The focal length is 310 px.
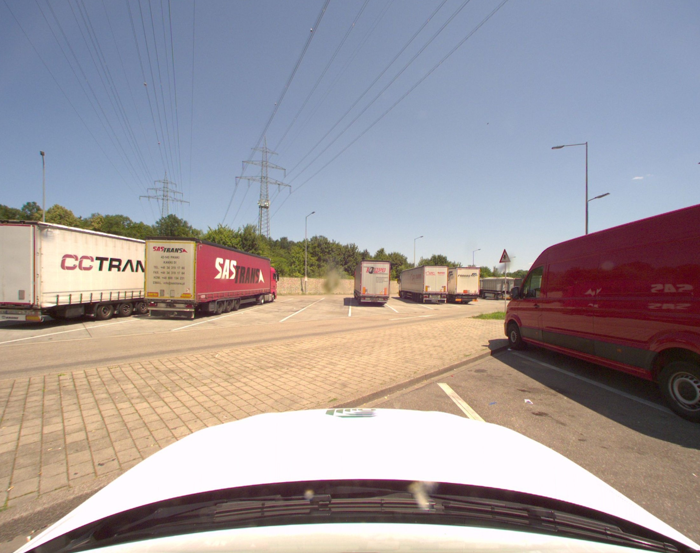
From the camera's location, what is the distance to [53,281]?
1187cm

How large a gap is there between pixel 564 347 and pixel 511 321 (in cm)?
257

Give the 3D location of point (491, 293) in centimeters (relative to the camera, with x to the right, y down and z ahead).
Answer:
(2188, 262, 4824)

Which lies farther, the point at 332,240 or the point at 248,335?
the point at 332,240

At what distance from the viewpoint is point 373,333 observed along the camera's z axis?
9.98 metres

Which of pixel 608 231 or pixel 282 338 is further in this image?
pixel 282 338

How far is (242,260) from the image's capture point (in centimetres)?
2126

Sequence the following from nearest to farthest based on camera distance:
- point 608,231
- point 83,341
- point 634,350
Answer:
1. point 634,350
2. point 608,231
3. point 83,341

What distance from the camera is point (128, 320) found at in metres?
14.8

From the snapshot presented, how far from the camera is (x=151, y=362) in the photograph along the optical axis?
580 centimetres

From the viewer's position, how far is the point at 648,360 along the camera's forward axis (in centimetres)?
408

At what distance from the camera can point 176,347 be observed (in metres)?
8.13

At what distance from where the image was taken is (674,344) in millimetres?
3724

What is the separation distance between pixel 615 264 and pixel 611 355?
1.38m

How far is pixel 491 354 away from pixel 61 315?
1606cm

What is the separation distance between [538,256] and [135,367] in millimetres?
8621

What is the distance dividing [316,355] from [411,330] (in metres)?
5.00

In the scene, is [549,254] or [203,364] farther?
[549,254]

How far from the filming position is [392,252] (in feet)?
243

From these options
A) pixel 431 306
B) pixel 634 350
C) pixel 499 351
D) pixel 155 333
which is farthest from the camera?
pixel 431 306

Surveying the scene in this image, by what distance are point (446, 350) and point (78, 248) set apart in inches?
599

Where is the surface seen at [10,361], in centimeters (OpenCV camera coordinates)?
(-752, 186, 667)

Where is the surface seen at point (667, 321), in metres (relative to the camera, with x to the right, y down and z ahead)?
(3.93, 0.56, 3.85)
